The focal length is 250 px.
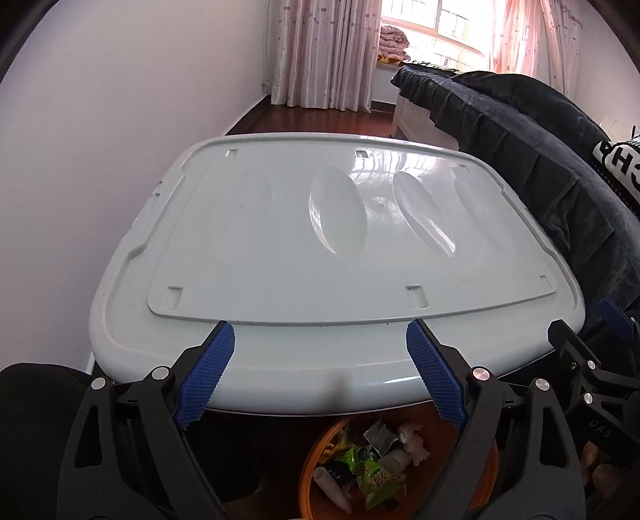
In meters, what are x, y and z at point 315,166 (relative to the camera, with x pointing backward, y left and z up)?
(-0.361, 0.011, 0.145)

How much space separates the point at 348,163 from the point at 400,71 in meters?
1.211

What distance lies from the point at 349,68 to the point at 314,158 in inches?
67.48

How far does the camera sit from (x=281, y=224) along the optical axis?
26.9 cm

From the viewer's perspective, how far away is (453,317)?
0.665ft

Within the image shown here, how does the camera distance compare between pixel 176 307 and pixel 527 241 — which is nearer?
pixel 176 307

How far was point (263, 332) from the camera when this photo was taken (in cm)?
18.4

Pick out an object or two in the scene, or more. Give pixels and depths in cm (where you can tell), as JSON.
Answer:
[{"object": "white plastic table", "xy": [328, 240], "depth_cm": 25.7}, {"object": "orange bin", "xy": [310, 472]}]

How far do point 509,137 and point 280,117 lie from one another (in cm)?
161.8

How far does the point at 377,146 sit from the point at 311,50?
162.2 centimetres

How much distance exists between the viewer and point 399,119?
1.260 metres

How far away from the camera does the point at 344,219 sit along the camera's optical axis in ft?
0.925

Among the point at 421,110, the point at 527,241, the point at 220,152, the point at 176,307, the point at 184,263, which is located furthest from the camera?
the point at 421,110

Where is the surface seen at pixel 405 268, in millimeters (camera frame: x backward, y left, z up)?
(-238, -83, -9)

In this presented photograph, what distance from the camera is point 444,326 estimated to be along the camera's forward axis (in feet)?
0.645

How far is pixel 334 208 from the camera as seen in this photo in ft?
0.966

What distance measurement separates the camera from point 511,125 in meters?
0.378

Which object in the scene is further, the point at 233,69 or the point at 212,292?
the point at 233,69
